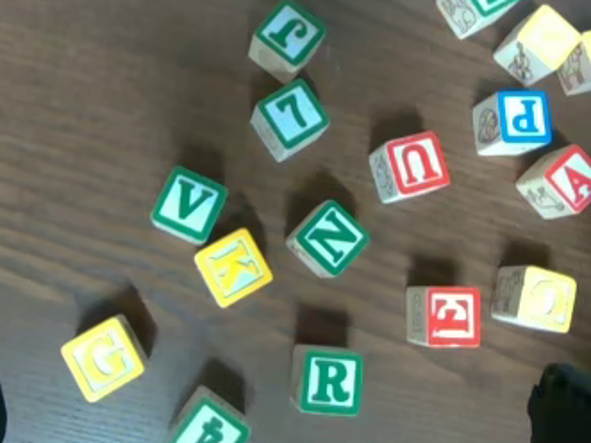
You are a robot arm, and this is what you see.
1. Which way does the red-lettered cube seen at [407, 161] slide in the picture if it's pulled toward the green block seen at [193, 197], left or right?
left
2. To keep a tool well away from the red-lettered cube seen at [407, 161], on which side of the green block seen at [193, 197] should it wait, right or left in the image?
left
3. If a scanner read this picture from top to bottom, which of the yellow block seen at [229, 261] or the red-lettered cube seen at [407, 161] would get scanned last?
the yellow block
